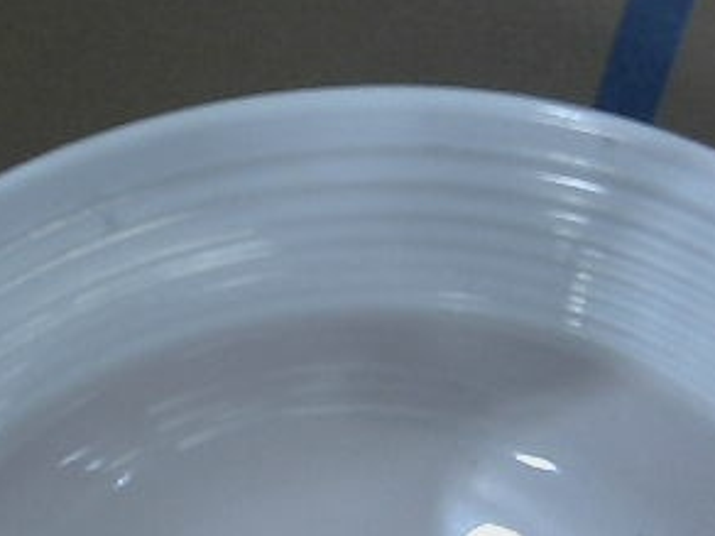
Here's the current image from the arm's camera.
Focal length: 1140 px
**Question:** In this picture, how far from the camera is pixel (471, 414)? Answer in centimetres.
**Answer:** That's 17 centimetres.

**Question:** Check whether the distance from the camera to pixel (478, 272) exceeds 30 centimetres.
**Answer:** no

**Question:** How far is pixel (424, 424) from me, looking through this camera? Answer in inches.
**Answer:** 7 inches or so.

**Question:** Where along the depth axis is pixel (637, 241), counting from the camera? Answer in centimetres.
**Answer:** Its depth is about 15 centimetres.

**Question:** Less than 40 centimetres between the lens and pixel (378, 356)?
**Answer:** yes

